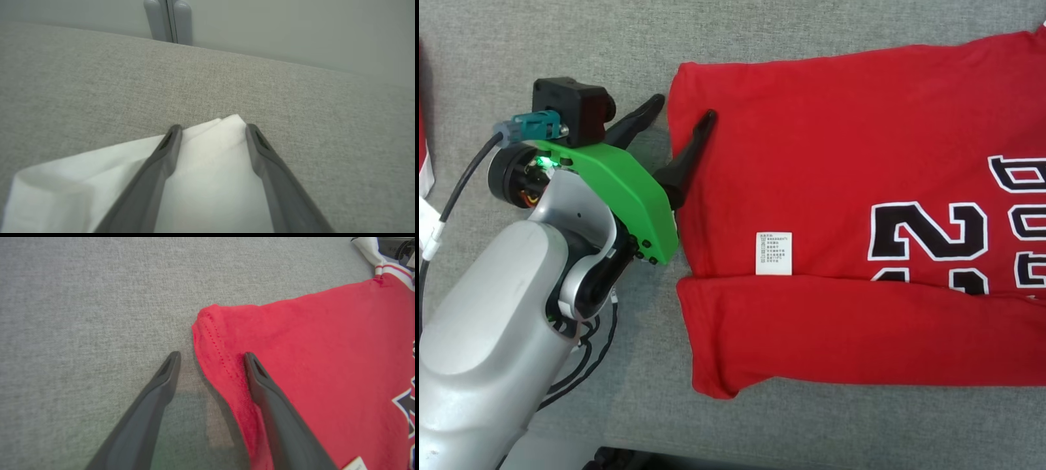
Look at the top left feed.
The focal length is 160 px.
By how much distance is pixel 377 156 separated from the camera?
0.101 m

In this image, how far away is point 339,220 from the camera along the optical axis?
0.262 feet

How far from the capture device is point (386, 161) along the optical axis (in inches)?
4.04

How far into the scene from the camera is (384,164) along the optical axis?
100 mm

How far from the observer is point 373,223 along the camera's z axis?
0.084m

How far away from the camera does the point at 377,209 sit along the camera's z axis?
0.086 metres
